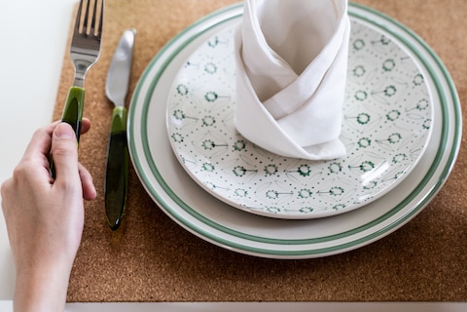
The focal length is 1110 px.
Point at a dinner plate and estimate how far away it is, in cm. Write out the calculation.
Position in the image: (279, 229)
Endpoints: (130, 153), (454, 159)
Span in pixels = √((454 − 130)² + (159 − 153)²) = 324 px
Real span ≈ 25.2 cm
Distance from the camera = focal length × real span / span in pixels = 1110 × 25.2 / 324 = 86.3 cm
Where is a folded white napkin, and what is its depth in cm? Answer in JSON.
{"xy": [293, 48], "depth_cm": 89.0}
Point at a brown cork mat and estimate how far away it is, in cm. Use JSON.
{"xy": [339, 277], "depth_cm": 83.9}
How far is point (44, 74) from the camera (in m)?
1.003
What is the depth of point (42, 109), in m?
0.974
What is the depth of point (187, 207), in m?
0.845
